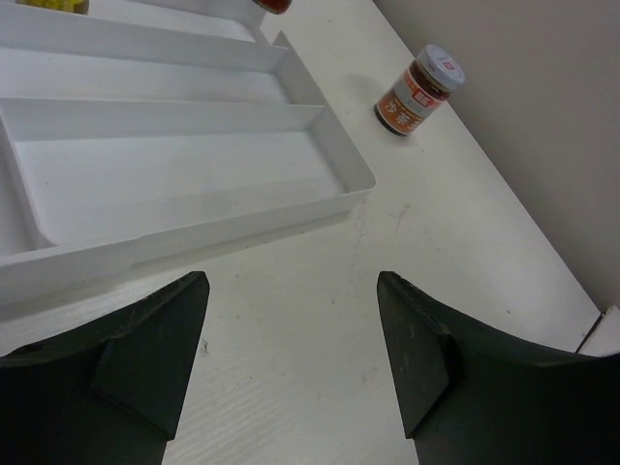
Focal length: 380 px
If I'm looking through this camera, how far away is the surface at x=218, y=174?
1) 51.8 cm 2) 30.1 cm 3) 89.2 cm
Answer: 2
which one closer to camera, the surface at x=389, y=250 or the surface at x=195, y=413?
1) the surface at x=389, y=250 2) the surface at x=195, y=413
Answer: 2
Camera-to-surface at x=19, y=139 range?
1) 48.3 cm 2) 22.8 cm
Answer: 2
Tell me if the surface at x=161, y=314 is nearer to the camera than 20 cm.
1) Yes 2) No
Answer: 1
